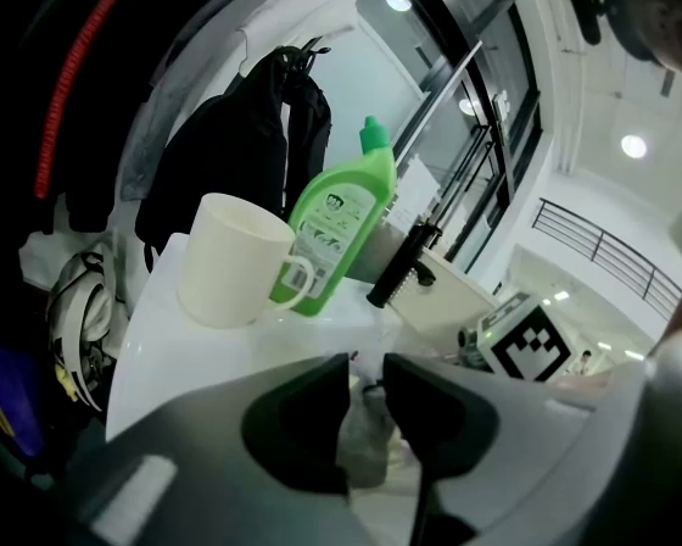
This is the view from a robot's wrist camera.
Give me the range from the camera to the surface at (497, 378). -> ~5.0 cm
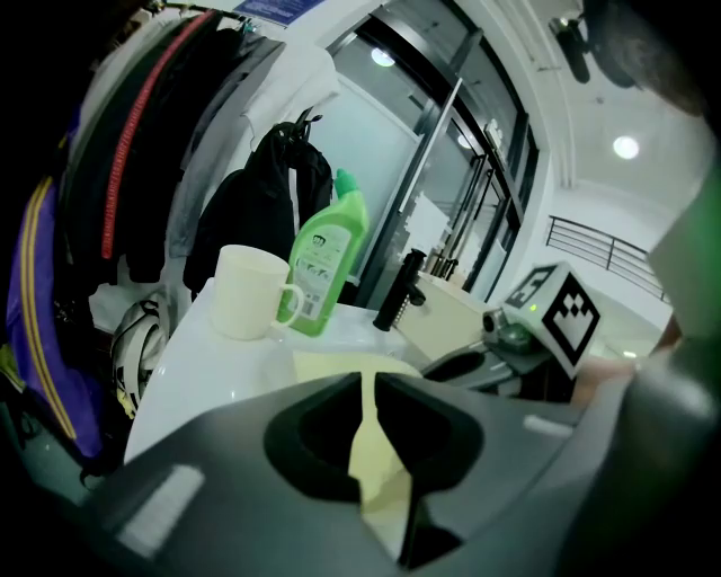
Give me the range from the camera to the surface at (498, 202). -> ~184.4 cm
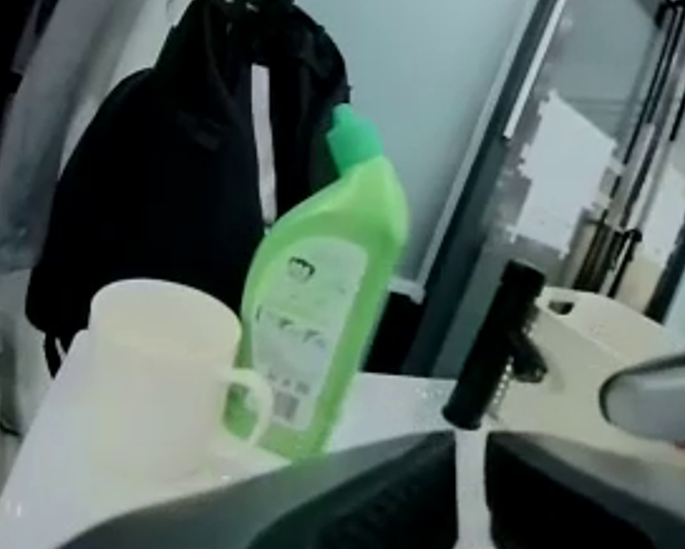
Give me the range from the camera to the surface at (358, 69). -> ~100.4 cm
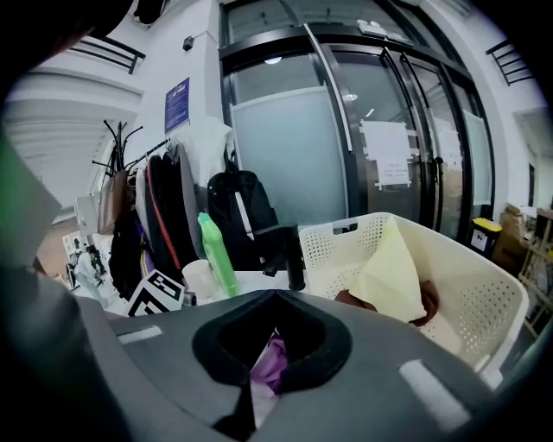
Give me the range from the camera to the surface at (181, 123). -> ~71.8 cm
